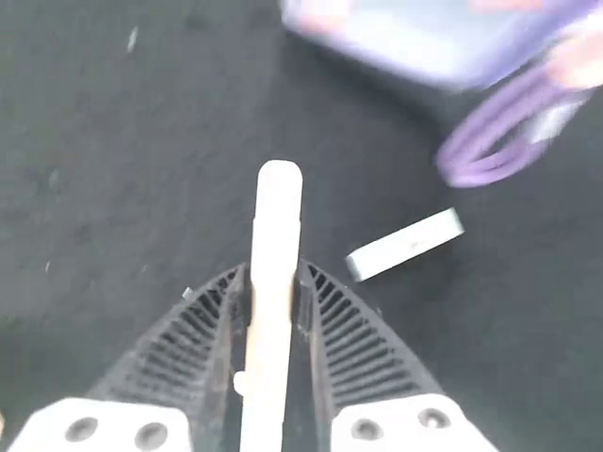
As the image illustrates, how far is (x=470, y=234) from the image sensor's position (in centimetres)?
25.2

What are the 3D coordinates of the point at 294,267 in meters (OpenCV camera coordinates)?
(-0.005, 0.013, 0.137)

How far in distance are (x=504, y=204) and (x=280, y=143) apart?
141 mm

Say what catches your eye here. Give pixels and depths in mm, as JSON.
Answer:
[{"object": "white stick", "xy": [275, 235], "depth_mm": 132}, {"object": "small white eraser box", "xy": [404, 246], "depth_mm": 233}, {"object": "black table", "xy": [114, 142], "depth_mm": 234}]

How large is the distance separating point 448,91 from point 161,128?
6.98 inches

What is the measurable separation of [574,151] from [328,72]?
6.46 inches

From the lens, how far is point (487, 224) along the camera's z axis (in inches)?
10.03

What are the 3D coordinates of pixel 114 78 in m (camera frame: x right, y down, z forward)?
(-0.111, -0.084, 0.243)

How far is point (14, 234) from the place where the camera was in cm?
22.4

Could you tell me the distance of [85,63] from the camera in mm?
244

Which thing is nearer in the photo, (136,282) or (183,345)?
(183,345)

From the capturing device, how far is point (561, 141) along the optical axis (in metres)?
0.272

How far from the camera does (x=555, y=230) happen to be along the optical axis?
25.9cm

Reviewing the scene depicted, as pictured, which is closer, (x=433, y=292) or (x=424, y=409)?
(x=424, y=409)

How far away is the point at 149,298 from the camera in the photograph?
224 mm

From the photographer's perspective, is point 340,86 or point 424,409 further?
point 340,86

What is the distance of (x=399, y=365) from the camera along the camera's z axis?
9.3 centimetres

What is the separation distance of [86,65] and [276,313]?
0.200 m
